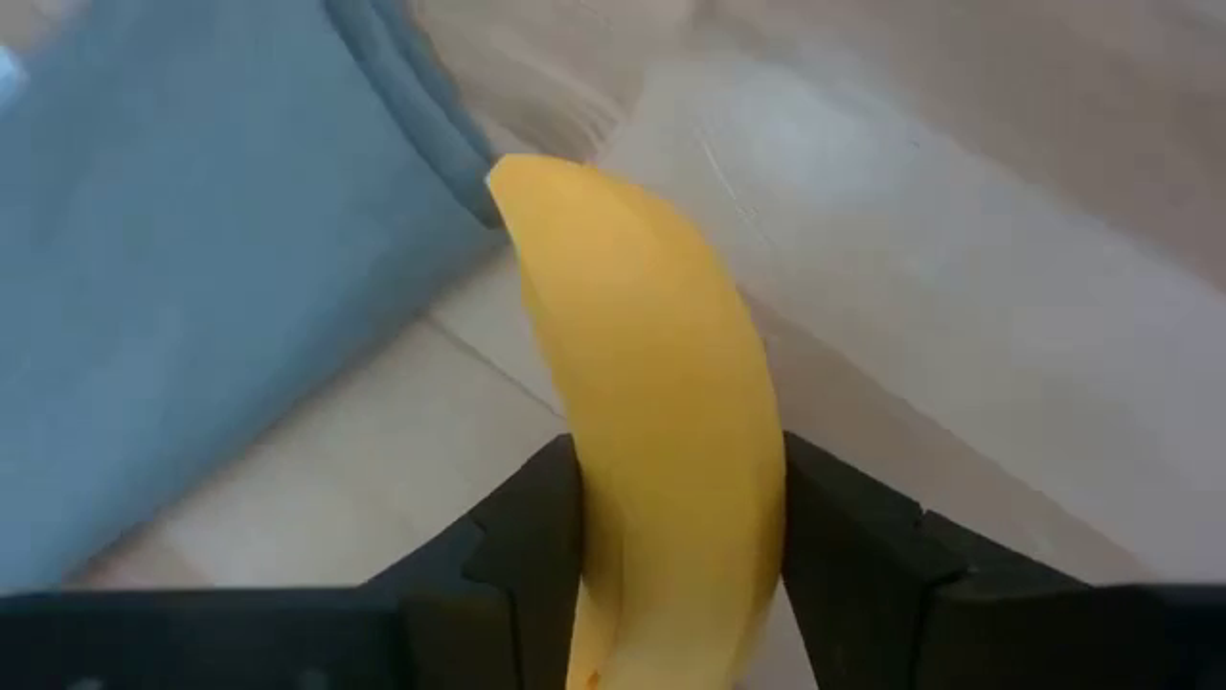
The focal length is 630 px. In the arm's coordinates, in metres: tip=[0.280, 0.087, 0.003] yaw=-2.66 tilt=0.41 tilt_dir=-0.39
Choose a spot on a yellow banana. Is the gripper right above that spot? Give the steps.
Yellow banana: pixel (659, 478)
Spot straight below the gripper: (675, 455)
Gap right in the picture ≈ 0.004 m
Gap up in the picture ≈ 0.003 m
Picture right, in the arm's axes = (cos(yaw), sin(yaw)) = (cos(-2.66), sin(-2.66)) = (-0.886, -0.463)
Picture up, in the arm's axes = (-sin(yaw), cos(yaw)) = (0.463, -0.886)
Move = gap right × picture right + gap up × picture up = 0.004 × (-0.886, -0.463) + 0.003 × (0.463, -0.886) = (-0.002, -0.005) m
Target = tip + move = (0.280, 0.087) + (-0.002, -0.005) = (0.278, 0.082) m
Length of the move = √((-0.002)² + (-0.005)²) = 0.005 m
Lined up (within 0.02 m)? 0.005 < 0.02, so yes
